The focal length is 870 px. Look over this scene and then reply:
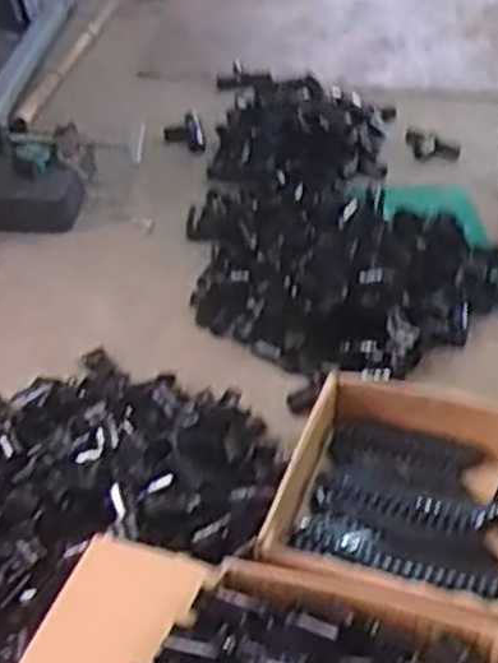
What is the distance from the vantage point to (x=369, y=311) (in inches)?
51.59

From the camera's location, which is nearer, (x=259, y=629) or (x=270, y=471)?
(x=259, y=629)

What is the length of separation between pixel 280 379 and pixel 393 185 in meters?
0.591

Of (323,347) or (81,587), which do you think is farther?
(323,347)

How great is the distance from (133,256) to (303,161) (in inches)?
15.78

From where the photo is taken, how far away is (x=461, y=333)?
138.4 cm

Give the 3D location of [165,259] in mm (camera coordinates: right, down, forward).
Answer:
(-139, -124, 1516)

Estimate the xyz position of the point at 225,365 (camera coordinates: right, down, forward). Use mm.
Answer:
(-32, 49, 1305)

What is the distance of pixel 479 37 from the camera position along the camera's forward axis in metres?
2.244

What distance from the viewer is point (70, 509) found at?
40.33 inches

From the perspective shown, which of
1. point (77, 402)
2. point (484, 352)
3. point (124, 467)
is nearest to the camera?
point (124, 467)

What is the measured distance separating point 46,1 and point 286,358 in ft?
4.405

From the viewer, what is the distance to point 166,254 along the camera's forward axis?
1.526 meters

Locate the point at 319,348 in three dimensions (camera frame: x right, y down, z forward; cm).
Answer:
(10.8, 2.5, 130.8)

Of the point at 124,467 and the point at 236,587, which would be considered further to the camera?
the point at 124,467

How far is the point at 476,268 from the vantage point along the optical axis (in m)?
1.446

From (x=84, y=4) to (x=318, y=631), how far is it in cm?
186.2

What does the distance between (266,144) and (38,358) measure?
642 millimetres

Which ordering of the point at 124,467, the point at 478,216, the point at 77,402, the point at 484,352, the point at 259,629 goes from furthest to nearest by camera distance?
the point at 478,216
the point at 484,352
the point at 77,402
the point at 124,467
the point at 259,629

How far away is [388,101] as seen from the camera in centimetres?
195.0

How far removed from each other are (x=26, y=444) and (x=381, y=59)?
1328 millimetres

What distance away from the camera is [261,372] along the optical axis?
4.256 feet

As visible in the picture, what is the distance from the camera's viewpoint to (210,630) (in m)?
0.860
